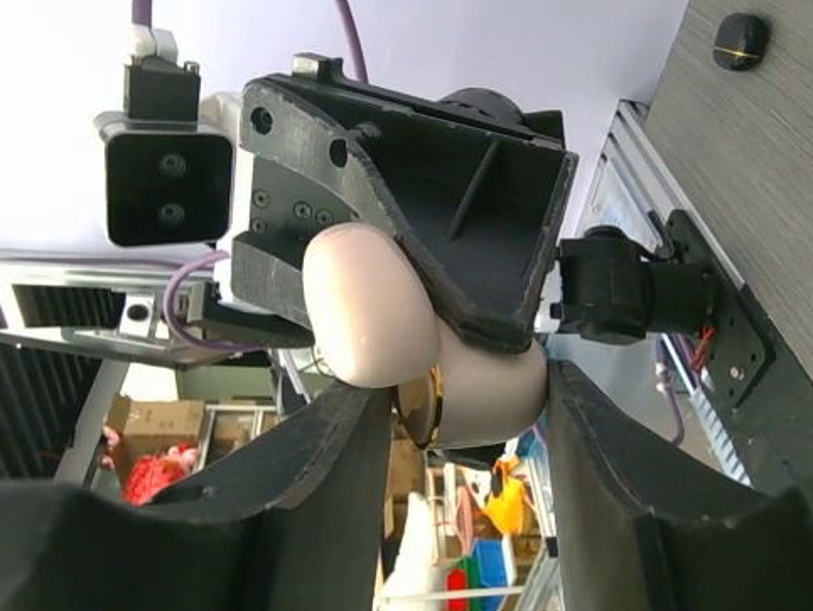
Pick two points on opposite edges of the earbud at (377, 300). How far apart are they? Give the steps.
Real span ≈ 2.2 cm
Edges: (311, 328), (420, 283)
Apparent span = √((420 - 311)² + (328 - 283)²) = 118 px
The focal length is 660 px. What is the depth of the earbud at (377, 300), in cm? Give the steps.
Depth = focal length · real span / apparent span = 660 · 2.2 / 118 = 12.3 cm
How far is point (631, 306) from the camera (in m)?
0.524
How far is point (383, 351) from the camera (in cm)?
11.8
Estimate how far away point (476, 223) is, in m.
0.165
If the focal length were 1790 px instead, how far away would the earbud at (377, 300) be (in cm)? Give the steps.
Depth = focal length · real span / apparent span = 1790 · 2.2 / 118 = 33.4 cm
